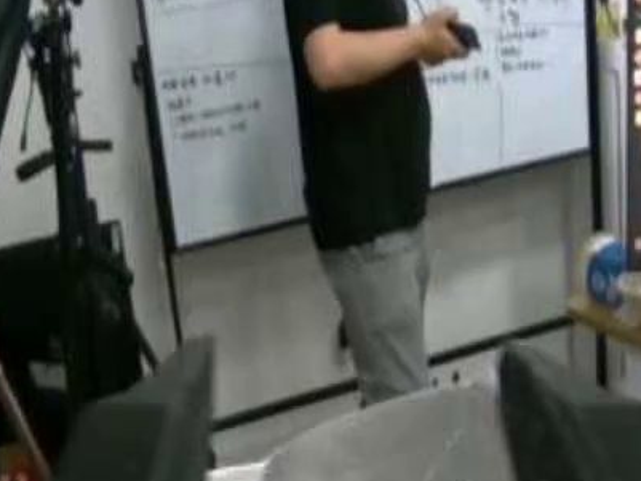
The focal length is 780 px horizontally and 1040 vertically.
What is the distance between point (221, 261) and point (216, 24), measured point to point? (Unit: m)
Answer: 0.61 metres
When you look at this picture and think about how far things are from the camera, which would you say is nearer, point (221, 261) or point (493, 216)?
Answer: point (221, 261)
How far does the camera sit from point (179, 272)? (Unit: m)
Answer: 2.57 metres
